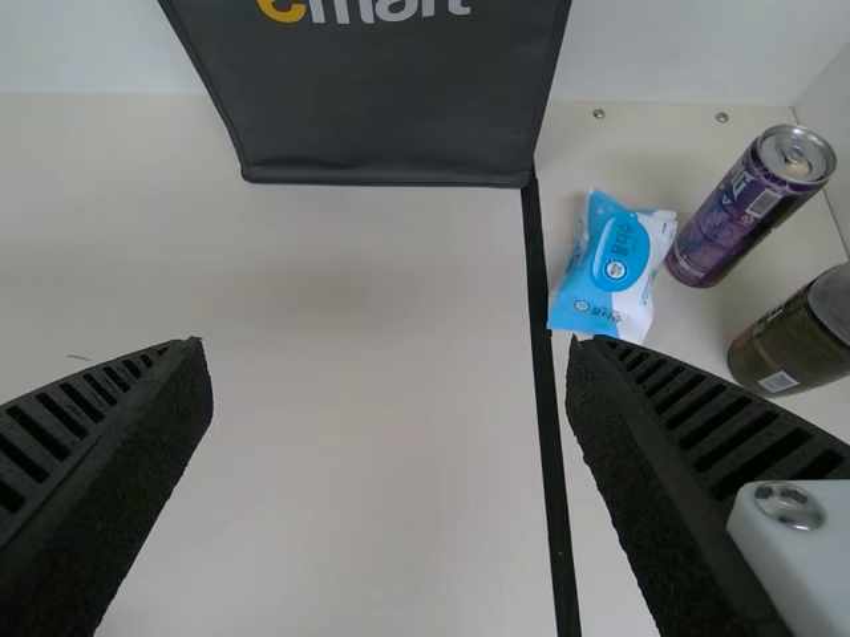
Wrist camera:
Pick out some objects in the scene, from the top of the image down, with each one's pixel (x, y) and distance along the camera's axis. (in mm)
black emart bag: [361, 92]; 450 mm
purple soda can: [785, 166]; 374 mm
blue wet wipes pack: [618, 251]; 448 mm
dark brown jar: [804, 343]; 374 mm

